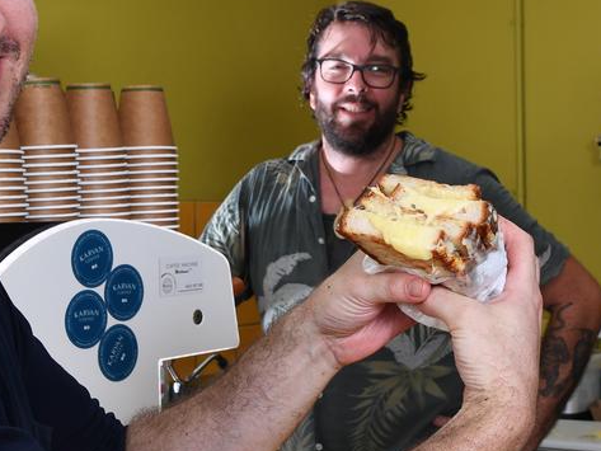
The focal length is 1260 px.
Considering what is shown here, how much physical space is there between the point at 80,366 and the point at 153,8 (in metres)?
2.23

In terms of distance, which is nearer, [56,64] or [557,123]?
[56,64]

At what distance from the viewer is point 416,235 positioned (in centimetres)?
119

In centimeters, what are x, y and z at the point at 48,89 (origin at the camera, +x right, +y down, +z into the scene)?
(-47, -25, 232)

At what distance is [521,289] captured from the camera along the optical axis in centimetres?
120

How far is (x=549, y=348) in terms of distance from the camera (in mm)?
2795

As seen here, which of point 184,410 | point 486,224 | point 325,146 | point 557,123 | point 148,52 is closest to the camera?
point 486,224

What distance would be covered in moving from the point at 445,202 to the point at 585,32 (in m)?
3.21

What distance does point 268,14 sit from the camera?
13.8 feet

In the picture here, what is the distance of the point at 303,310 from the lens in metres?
1.41

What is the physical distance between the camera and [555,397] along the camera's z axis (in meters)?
2.70

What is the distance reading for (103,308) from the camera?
1.65 m

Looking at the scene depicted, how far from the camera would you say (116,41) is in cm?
352

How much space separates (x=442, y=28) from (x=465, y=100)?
0.27 m

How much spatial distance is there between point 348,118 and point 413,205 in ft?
5.48

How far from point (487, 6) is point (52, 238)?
3.09 meters

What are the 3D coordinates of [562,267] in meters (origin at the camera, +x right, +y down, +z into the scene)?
(0.57, 0.09, 2.83)

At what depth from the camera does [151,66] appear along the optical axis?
366cm

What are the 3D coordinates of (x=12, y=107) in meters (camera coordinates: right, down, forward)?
(-0.25, -0.10, 1.07)

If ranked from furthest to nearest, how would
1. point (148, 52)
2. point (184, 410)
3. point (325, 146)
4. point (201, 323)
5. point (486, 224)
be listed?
point (148, 52) → point (325, 146) → point (201, 323) → point (184, 410) → point (486, 224)

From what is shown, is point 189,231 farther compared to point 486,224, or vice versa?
point 189,231

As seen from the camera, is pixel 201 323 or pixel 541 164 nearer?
pixel 201 323

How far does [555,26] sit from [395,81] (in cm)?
155
